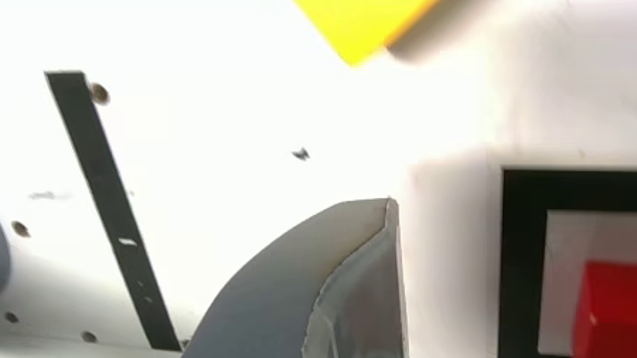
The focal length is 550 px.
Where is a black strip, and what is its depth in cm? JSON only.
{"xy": [70, 85], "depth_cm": 23.3}
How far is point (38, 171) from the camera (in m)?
0.261
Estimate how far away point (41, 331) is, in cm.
32.1
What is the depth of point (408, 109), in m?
0.206
